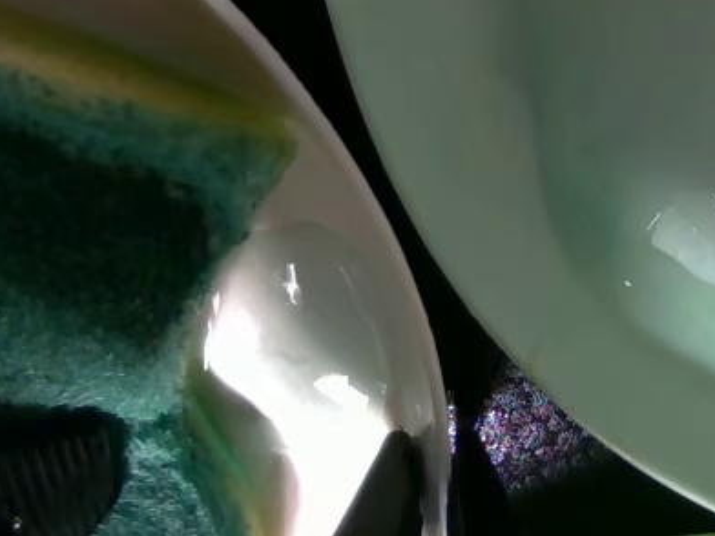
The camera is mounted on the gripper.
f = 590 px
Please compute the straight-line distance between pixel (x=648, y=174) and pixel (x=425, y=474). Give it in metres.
Approximately 0.053 meters
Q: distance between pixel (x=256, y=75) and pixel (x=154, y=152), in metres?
Approximately 0.018 meters
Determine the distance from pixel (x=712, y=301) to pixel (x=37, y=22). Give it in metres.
Approximately 0.102 meters
